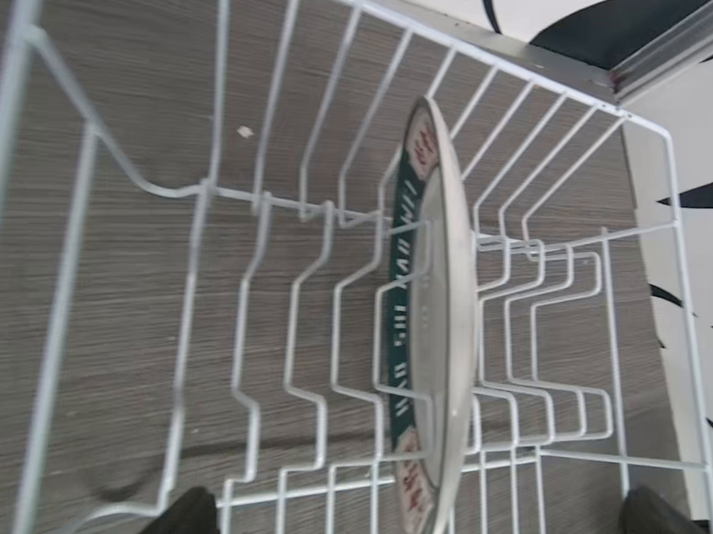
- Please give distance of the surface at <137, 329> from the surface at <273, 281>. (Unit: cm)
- about 7.0 centimeters
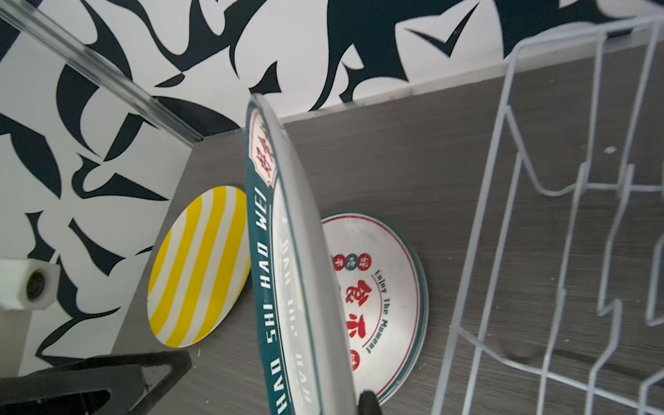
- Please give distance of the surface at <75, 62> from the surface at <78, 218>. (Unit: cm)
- about 26.5 centimeters
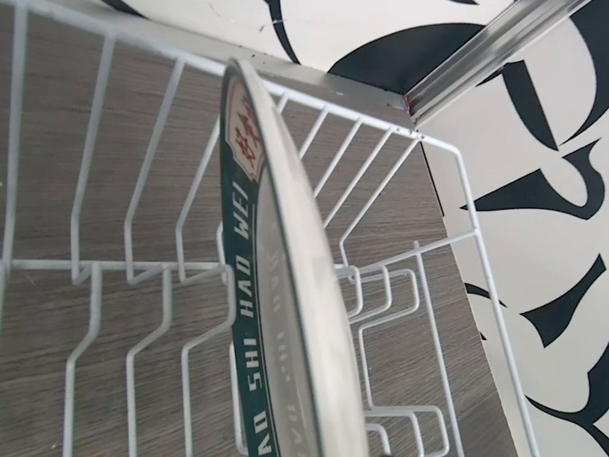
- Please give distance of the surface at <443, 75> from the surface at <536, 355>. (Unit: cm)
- about 34.4 centimeters
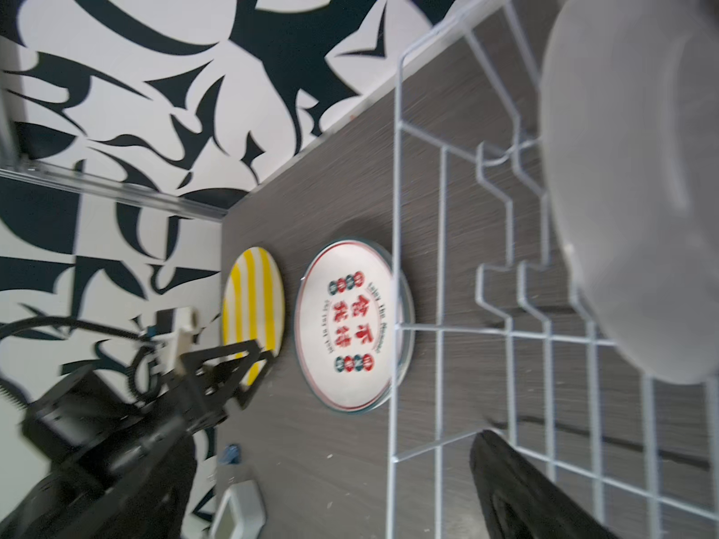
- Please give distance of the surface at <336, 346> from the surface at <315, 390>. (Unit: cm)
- about 6.5 centimeters
